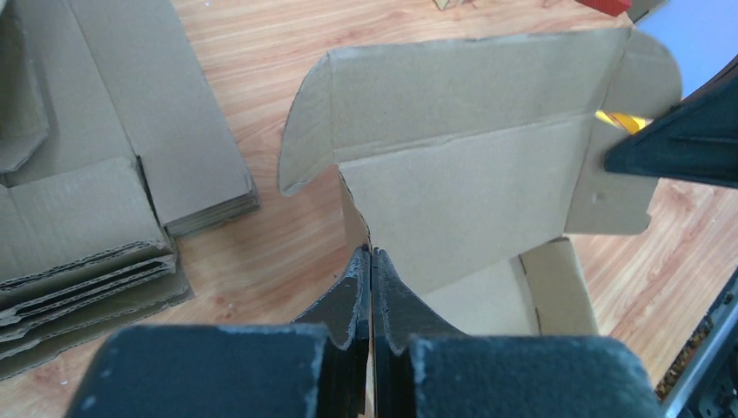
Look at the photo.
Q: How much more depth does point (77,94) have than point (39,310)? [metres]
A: 0.075m behind.
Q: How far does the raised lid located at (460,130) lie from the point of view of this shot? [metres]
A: Roughly 0.183m from the viewpoint.
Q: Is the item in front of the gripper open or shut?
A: It is open, with its lid standing up.
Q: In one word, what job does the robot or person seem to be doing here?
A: Folding
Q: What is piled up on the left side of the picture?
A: Flattened cardboard boxes
